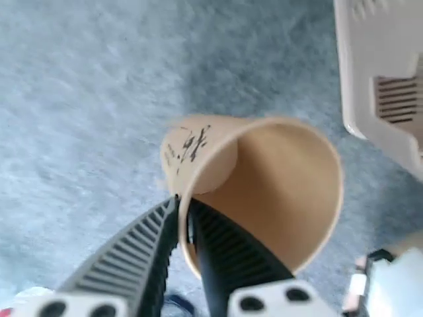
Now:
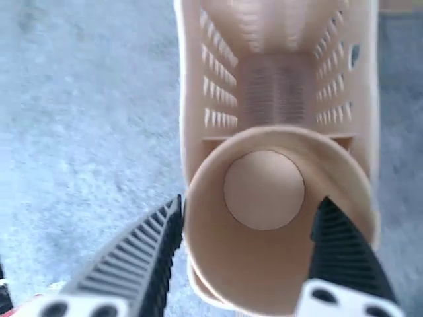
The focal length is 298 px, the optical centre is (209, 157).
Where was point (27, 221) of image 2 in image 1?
out of view
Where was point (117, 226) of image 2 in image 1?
[56, 216]
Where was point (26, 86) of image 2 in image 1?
out of view
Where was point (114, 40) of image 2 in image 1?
out of view
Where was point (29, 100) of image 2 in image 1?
out of view
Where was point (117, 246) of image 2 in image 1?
on the gripper
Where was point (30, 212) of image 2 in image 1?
out of view
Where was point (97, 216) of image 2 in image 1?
[32, 213]
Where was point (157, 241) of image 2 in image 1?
on the gripper
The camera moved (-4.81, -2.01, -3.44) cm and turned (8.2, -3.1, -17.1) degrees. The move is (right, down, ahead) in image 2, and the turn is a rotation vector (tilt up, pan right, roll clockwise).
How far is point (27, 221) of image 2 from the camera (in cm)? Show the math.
In image 1: out of view, so can't triangulate
Estimated depth ≈ 35.4 cm
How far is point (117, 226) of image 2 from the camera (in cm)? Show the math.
In image 1: (56, 216)
Lens distortion: small
With the camera's turn undone = (56, 216) rotated by (-8.2, 3.1, 17.1) degrees = (55, 213)
Shift in x = 55 - 117 = -62 px
Pixels from centre = 55 - 209 = -154 px
Depth = (focal length · move right - pixels from centre · move ahead) / shift = (298 · (-4.81) - (-154) · (-3.44)) / (-62) = (-1433.38 - 529.76) / (-62) = -1963.14 / (-62) = 31.7 cm
